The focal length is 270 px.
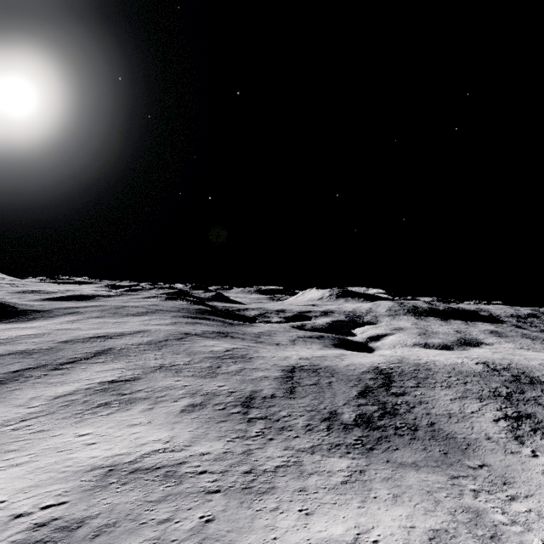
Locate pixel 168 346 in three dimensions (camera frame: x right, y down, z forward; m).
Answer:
(-26.01, 18.73, 68.50)

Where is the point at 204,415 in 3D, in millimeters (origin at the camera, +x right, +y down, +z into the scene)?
(-8338, 17673, 33562)

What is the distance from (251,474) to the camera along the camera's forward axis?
72.8 feet

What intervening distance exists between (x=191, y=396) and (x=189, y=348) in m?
28.8

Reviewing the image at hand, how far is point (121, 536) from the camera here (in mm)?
14875

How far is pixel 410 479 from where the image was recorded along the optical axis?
81.9 ft

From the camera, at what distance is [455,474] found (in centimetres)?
2686

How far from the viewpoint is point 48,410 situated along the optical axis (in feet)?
115

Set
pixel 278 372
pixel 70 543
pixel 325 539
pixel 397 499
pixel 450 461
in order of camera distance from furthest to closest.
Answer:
pixel 278 372, pixel 450 461, pixel 397 499, pixel 325 539, pixel 70 543

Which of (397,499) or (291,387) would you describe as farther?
(291,387)

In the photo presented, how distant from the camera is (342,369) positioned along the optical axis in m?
56.8

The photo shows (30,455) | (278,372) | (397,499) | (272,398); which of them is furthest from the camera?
(278,372)

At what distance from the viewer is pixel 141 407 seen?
1391 inches

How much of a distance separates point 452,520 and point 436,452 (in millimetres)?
12228

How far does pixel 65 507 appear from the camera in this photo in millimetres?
16797

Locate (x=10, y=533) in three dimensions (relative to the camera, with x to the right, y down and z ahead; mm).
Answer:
(-14106, 14106, 14680)

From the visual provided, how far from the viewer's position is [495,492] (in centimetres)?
2445

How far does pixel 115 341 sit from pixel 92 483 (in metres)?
60.0

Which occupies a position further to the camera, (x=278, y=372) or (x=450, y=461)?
(x=278, y=372)

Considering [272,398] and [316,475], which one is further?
[272,398]

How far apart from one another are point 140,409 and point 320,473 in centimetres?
2375

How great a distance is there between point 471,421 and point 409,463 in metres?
17.3

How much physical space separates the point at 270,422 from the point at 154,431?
43.5 feet
